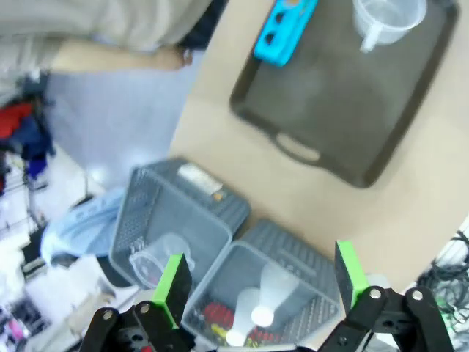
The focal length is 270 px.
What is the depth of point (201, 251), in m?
0.614
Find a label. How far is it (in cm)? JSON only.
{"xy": [189, 171], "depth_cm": 52.2}
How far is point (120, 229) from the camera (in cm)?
55.4
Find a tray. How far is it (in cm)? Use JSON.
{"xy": [338, 109], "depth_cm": 41.4}
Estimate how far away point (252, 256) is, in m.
0.564
